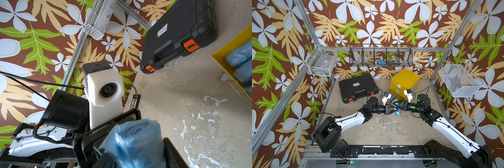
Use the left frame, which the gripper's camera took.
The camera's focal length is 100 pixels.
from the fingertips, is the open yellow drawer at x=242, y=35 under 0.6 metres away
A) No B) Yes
B)
